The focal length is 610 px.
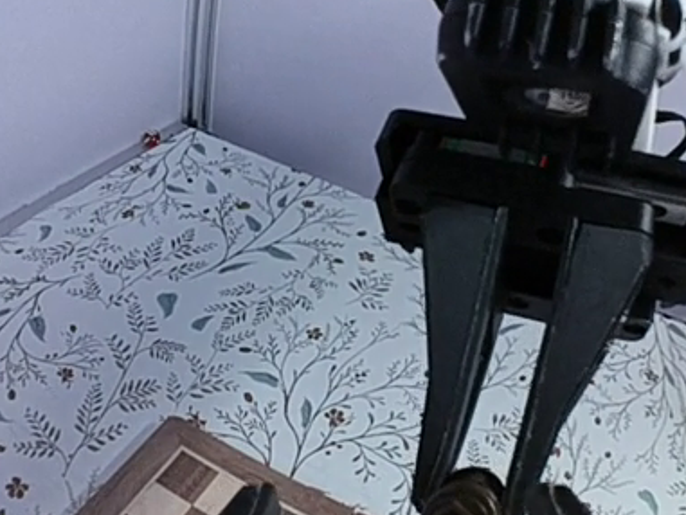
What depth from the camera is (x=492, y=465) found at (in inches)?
17.46

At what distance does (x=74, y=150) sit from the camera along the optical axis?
676 millimetres

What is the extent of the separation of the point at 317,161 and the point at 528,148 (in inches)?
26.39

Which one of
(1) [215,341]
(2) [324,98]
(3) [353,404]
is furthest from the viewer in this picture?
(2) [324,98]

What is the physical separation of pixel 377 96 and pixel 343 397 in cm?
38.9

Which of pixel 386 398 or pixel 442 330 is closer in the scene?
pixel 442 330

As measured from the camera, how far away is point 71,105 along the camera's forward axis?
2.099ft

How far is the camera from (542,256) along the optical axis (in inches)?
6.44

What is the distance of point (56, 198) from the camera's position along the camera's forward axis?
63.4cm

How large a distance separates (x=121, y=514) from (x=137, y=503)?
0.013m

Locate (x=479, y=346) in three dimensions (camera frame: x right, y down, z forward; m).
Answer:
(0.033, 0.022, 0.147)

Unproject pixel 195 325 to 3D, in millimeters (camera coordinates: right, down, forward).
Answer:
(-127, 59, 519)

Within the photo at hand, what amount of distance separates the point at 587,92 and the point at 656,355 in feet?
1.831

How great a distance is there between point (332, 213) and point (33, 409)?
0.384m

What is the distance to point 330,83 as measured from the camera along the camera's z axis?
0.740 m

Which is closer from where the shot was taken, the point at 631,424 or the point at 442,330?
the point at 442,330

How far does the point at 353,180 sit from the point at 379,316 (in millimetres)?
280

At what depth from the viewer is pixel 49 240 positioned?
57.1 cm

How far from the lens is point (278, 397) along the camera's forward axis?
47.2 cm

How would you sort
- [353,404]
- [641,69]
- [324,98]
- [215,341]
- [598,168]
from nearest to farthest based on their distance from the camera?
[641,69]
[598,168]
[353,404]
[215,341]
[324,98]

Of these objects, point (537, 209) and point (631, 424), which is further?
point (631, 424)

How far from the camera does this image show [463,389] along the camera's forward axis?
0.476ft

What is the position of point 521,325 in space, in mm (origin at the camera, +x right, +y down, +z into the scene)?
(172, 67, 577)
